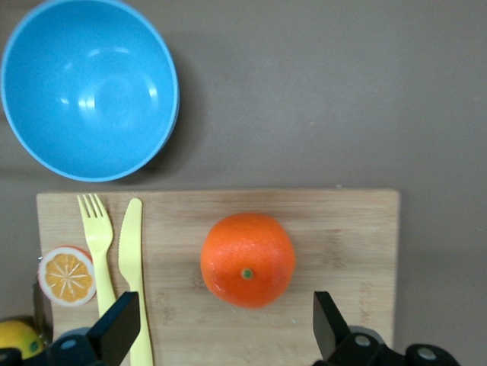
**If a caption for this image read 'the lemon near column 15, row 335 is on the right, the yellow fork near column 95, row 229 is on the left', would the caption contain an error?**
Yes

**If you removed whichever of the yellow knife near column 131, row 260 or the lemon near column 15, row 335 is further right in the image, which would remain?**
The lemon

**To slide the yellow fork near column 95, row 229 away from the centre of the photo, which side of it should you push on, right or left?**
Right

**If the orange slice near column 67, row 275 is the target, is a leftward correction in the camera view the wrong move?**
No

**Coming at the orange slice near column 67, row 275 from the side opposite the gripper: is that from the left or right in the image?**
Left

